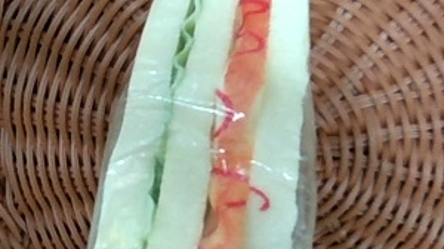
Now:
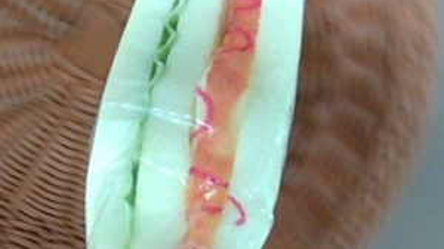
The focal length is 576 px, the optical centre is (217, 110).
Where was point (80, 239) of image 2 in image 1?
out of view
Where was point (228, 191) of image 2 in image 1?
moved
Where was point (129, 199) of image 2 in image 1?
moved
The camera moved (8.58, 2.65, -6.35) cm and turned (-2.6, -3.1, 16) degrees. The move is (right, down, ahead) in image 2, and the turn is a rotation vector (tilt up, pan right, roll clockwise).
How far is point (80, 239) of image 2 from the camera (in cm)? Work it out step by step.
In image 1: out of view, so can't triangulate
Depth ≈ 31.5 cm
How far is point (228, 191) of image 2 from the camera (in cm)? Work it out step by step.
In image 1: it moved, so can't triangulate
Depth ≈ 13.5 cm
